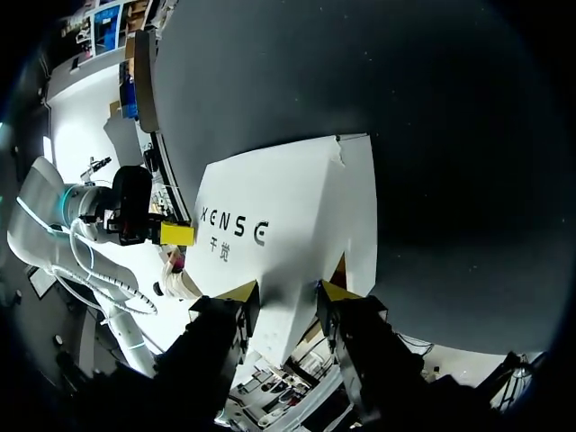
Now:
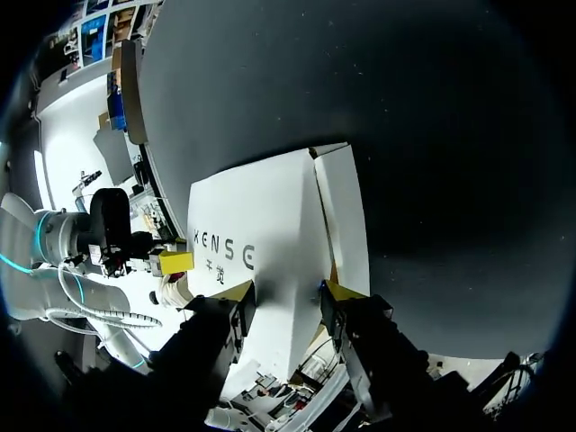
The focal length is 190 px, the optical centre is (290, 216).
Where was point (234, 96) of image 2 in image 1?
[253, 84]
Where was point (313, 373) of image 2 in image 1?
[310, 369]
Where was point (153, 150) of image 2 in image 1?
[165, 137]
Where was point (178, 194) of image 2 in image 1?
[189, 180]
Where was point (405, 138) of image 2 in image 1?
[416, 129]
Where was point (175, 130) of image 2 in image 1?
[189, 116]
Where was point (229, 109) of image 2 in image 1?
[247, 96]
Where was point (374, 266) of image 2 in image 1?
[382, 254]
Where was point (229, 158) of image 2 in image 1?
[245, 144]
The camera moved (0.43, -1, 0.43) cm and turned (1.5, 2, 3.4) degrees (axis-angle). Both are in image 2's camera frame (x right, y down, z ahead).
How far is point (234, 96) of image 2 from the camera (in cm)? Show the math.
Match in image 1: (253, 84)
Lens distortion: too large to triangulate
Depth by eye: about 15.4 cm
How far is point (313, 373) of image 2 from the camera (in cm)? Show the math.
Match in image 1: (310, 369)
Lens distortion: too large to triangulate
Depth by eye: about 225.3 cm
